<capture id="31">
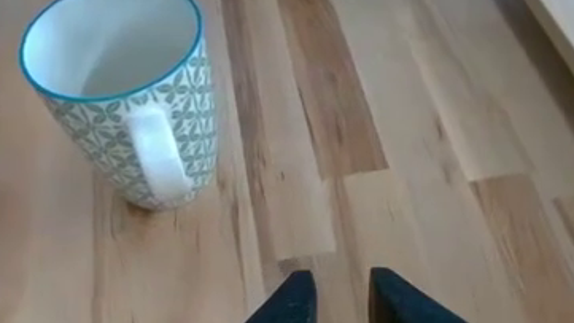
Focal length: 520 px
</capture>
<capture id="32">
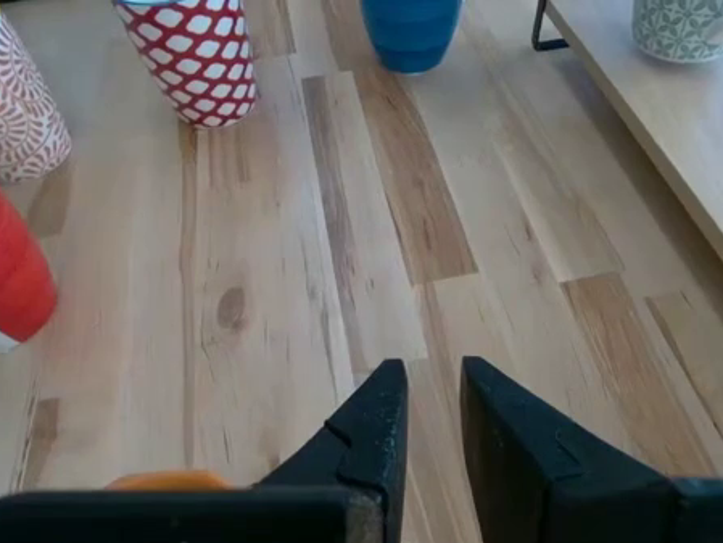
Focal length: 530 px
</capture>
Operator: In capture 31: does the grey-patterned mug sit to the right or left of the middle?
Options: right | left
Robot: left
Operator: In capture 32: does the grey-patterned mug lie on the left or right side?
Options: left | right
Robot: right
